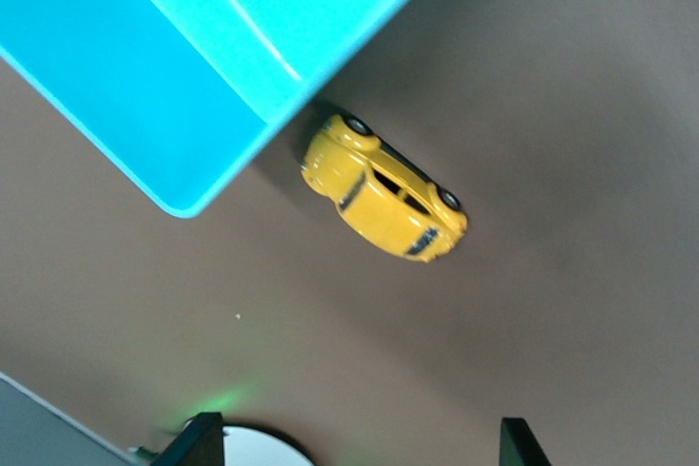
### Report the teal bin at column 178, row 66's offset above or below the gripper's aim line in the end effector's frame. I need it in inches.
In the end effector's frame, the vertical correction needed to align with the teal bin at column 178, row 66 is 6.4 inches up.

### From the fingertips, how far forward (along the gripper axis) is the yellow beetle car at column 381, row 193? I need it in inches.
Around 4.2 inches forward.

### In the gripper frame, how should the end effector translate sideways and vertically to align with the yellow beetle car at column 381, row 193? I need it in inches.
It's 0.2 inches right and 3.7 inches up in the gripper's frame.

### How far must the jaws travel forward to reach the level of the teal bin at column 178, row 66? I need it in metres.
0.104 metres forward.

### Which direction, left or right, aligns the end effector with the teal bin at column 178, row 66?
That's left.

